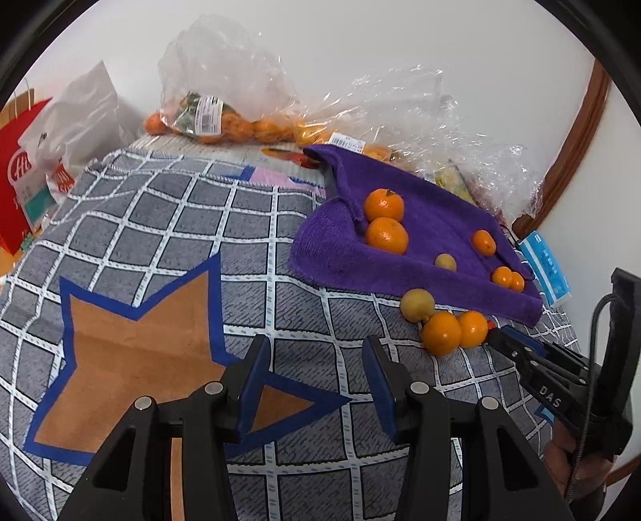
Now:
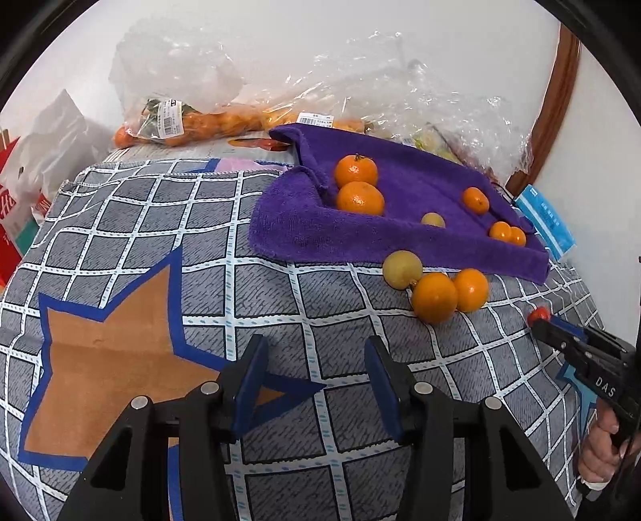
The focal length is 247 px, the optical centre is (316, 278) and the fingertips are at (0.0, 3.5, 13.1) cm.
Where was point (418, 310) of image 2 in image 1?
[426, 343]
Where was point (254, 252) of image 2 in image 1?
[294, 273]
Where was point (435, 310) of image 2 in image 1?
[441, 344]
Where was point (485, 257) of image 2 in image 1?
[486, 298]
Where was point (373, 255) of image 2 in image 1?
[393, 289]
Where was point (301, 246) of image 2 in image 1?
[334, 274]
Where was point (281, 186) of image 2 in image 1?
[324, 215]
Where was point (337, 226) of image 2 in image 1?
[369, 261]
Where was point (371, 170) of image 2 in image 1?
[399, 206]
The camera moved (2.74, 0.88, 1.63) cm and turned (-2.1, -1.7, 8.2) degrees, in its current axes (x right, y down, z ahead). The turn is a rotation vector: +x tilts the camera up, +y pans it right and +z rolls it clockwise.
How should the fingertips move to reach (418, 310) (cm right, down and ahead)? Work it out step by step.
Same point in image 1: (426, 343)
Lens distortion: too large to triangulate
Depth by eye ≈ 14.6 cm
Right of the camera ≈ 6.5 cm
Down from the camera ≈ 2.0 cm
From the fingertips = (right, down, depth) - fingertips = (6.5, 2.0, 14.6) - (0.0, 3.5, 13.1) = (6.5, -1.5, 1.5) cm
Between the fingers? no
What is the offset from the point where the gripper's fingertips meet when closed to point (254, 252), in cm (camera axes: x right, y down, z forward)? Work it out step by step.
Same point in image 1: (294, 273)
Lens distortion: small
With the camera's turn undone = (294, 273) rotated by (2.1, 1.7, -8.2) degrees = (300, 267)
Shift in x = 300 - 254 = 46 px
Pixels from centre = 300 - 316 = -16 px
Depth = (focal length · move right - pixels from centre · move ahead) / shift = (247 · 2.74 - (-16) · 1.63) / 46 = (676.78 - (-26.08)) / 46 = 702.86 / 46 = 15.3 cm
Right of the camera = (x - centre x) · depth / focal length = (254 - 316) · 15.3 / 247 = -3.8 cm
Down from the camera = (y - centre y) · depth / focal length = (252 - 278) · 15.3 / 247 = -1.6 cm
From the fingertips = (right, down, depth) - fingertips = (-3.8, -1.6, 15.3) - (0.0, 3.5, 13.1) = (-3.8, -5.1, 2.2) cm
Between the fingers? no
